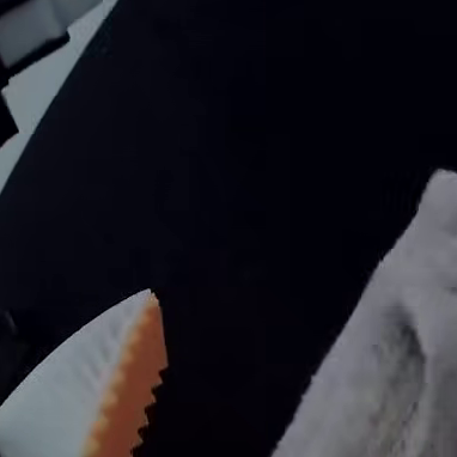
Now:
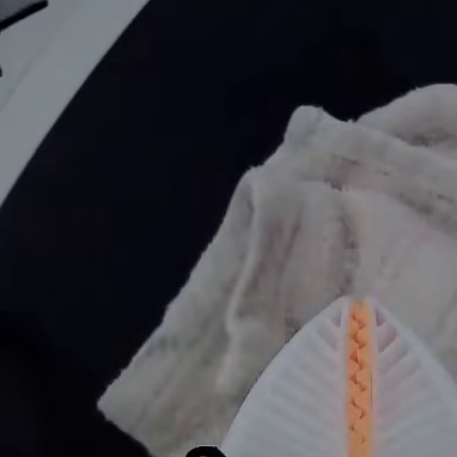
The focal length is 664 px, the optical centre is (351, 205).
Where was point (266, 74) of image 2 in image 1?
[343, 69]
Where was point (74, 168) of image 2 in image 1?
[100, 147]
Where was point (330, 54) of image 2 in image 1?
[426, 57]
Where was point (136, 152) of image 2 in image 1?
[180, 141]
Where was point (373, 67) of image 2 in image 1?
out of view
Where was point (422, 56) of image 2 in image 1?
out of view
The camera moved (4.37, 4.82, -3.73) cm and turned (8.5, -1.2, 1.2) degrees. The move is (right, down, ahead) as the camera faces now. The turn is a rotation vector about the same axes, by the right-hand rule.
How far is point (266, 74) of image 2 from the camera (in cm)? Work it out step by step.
In image 1: (343, 69)
Lens distortion: small
Corrected for the turn = (343, 69) rotated by (-8.5, 1.2, -1.2) degrees = (355, 169)
Parallax in y = 169 - 74 = 95 px
Pixels from centre = 169 - 205 = -36 px
Depth = (focal length * move down - pixels from centre * move ahead) / parallax = (664 * 4.82 - (-36) * (-3.73)) / 95 = (3200.48 - 134.28) / 95 = 3066.2 / 95 = 32.3 cm
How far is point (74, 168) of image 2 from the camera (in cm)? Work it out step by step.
In image 1: (100, 147)
Lens distortion: too large to triangulate
Depth ≈ 40.8 cm
